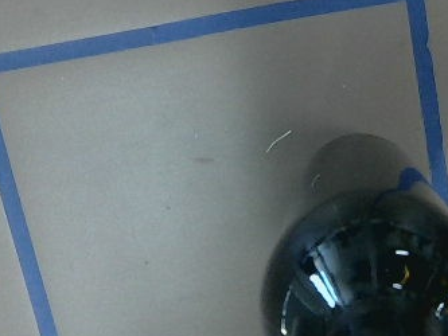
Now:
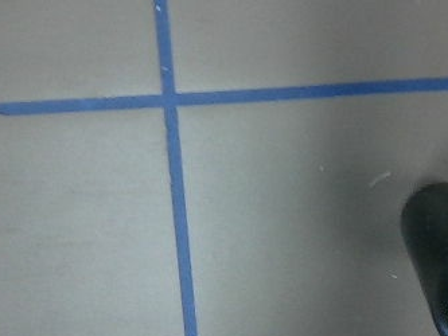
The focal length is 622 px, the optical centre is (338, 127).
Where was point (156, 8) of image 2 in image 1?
out of view
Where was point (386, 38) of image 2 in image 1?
out of view
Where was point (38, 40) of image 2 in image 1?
out of view
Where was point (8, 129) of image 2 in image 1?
out of view
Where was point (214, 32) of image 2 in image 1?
out of view
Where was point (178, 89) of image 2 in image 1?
out of view
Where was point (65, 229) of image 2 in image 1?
out of view
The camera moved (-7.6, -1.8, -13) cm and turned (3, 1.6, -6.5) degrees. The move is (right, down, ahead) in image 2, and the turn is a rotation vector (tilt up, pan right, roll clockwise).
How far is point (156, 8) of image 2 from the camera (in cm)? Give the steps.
Match in image 1: out of view, so can't triangulate
Depth ≈ 45.4 cm
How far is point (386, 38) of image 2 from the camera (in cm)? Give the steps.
Match in image 1: out of view, so can't triangulate
Depth ≈ 46.4 cm
